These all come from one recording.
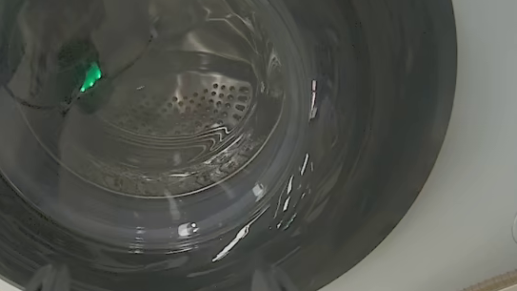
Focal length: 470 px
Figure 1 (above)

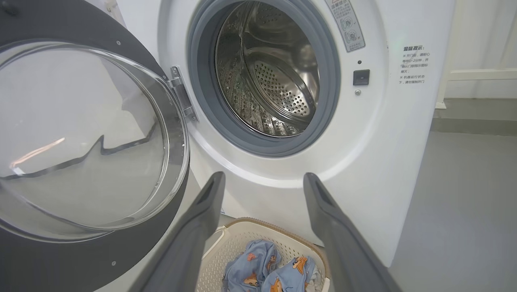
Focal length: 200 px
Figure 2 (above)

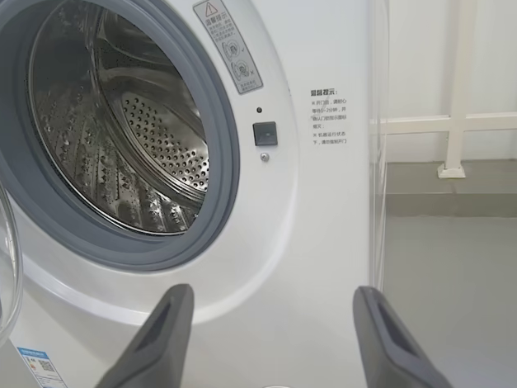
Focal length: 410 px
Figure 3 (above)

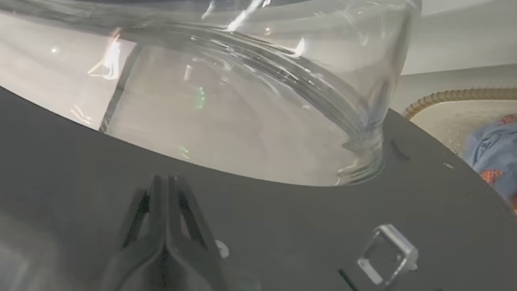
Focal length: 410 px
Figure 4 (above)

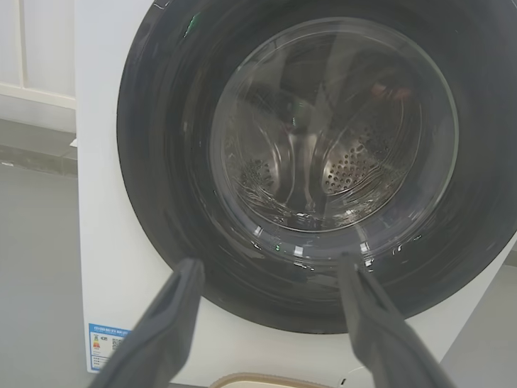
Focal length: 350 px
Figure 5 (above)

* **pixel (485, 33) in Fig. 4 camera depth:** 43 centimetres
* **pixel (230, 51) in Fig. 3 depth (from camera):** 35 centimetres
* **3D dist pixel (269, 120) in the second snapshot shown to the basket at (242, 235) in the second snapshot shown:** 37 centimetres
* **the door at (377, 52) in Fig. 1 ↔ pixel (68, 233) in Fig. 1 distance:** 32 centimetres
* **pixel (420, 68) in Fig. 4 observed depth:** 57 centimetres
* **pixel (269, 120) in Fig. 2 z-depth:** 69 centimetres
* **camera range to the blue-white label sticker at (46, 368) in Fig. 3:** 64 centimetres
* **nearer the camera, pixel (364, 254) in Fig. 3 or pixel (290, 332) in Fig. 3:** Pixel (364, 254) in Fig. 3
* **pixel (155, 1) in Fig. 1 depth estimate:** 38 centimetres
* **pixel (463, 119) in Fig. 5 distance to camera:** 37 centimetres
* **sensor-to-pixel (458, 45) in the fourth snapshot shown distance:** 47 centimetres
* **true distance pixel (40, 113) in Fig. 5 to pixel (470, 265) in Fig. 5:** 132 centimetres
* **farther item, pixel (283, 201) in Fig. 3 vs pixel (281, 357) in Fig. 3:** Pixel (281, 357) in Fig. 3
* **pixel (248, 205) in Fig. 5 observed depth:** 46 centimetres
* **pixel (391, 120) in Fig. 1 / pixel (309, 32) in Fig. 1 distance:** 9 centimetres
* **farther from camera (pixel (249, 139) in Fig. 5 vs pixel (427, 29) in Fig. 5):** Pixel (249, 139) in Fig. 5
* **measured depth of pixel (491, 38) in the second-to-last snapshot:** 44 centimetres
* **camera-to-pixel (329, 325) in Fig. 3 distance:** 43 centimetres
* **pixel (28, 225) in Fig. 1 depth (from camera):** 43 centimetres
